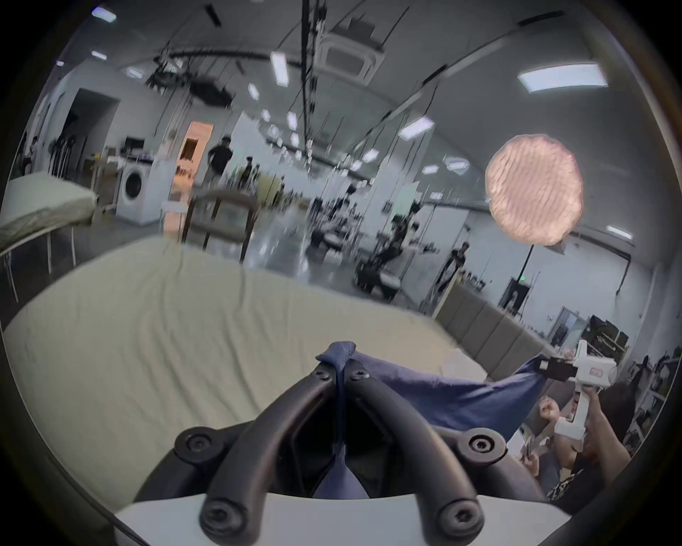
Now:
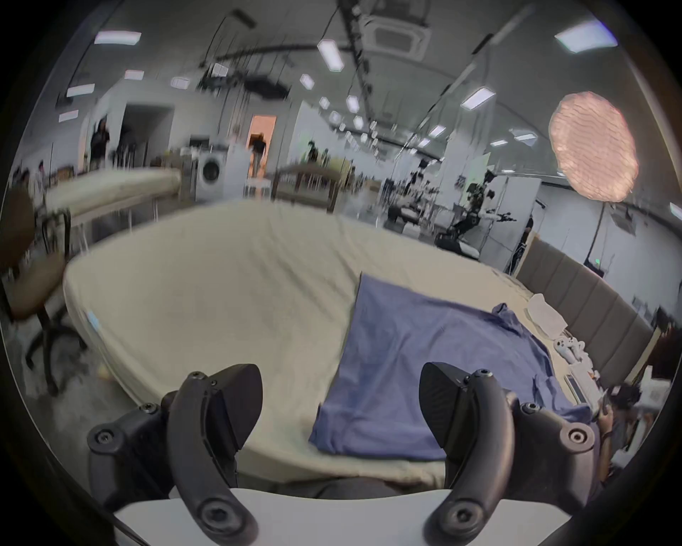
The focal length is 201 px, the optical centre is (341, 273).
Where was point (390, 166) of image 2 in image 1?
[321, 185]
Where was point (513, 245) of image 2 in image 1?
[434, 275]
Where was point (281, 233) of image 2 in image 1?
[173, 305]
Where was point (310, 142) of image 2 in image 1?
[247, 154]
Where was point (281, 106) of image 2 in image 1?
[221, 115]
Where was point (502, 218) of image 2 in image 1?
[425, 249]
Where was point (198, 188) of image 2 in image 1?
[119, 202]
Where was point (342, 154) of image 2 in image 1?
[274, 169]
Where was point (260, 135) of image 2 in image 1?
[196, 142]
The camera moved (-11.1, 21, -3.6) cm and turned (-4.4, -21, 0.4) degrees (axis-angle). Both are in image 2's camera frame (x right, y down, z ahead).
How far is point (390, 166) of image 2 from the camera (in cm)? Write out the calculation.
In image 1: (321, 185)
Lens distortion: too large to triangulate
Depth by eye ~ 697.1 cm
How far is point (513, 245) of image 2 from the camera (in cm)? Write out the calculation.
In image 1: (434, 275)
Lens distortion: too large to triangulate
Depth by eye ~ 232.1 cm
